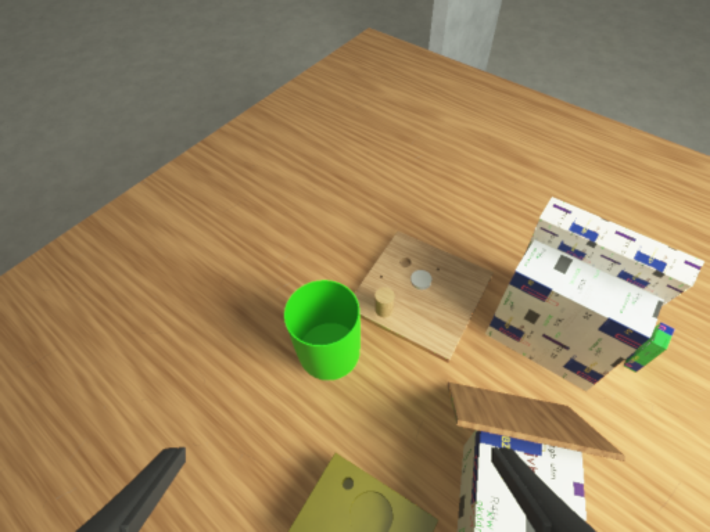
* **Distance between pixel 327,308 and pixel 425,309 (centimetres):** 12.0
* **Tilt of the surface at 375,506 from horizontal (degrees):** 0
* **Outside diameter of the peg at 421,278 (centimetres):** 2.6
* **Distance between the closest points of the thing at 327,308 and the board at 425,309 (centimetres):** 2.0
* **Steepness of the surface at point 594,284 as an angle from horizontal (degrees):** 0
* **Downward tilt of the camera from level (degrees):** 55
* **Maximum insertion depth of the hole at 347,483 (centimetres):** 1.1
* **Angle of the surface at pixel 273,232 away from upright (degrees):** 90
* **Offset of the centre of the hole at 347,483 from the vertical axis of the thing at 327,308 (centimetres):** 15.0
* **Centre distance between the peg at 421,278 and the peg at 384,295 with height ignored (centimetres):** 6.3
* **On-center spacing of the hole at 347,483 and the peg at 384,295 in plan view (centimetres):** 20.2
